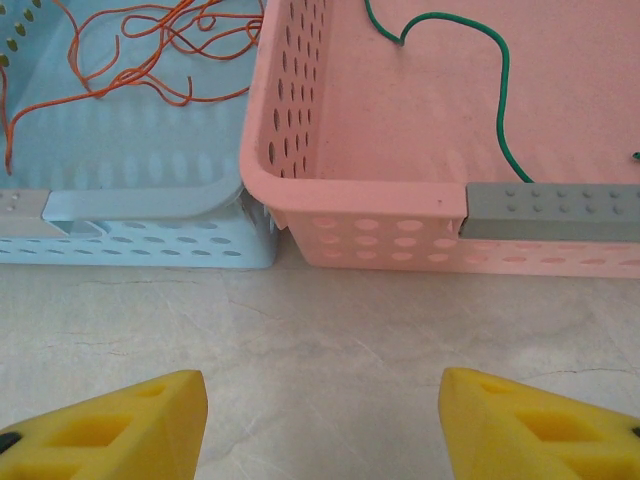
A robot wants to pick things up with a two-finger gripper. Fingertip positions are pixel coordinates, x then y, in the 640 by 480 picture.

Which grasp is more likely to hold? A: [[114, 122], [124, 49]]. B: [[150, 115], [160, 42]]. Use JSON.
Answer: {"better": "A", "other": "slips"}

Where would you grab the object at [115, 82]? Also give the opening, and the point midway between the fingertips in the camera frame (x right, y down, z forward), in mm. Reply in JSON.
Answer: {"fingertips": [[122, 60], [134, 106]], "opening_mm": 47, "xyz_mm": [-123, -104, 255]}

